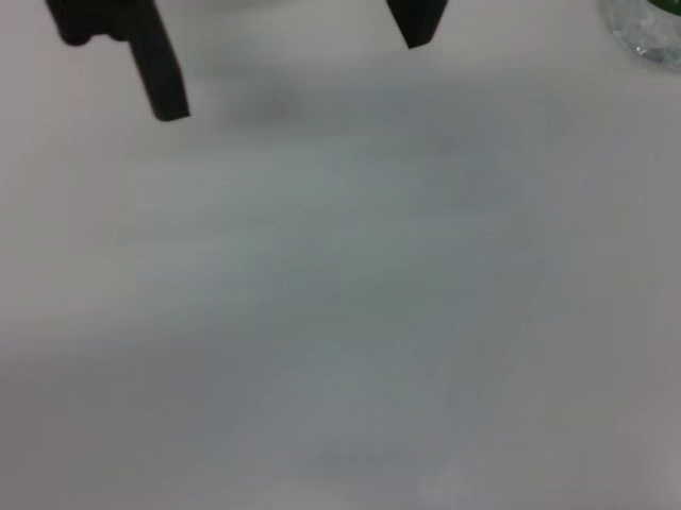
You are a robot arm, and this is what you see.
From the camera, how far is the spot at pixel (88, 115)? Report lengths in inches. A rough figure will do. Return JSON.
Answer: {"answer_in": 10}
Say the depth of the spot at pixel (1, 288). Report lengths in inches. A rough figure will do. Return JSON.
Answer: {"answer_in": 9}
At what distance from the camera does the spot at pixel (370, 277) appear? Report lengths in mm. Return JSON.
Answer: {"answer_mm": 226}
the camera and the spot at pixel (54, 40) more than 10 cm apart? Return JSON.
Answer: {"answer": true}
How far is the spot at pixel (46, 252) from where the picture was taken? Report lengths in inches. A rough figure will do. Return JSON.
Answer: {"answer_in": 9}
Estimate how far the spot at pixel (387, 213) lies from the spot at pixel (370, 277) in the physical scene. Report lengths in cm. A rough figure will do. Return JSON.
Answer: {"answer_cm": 3}
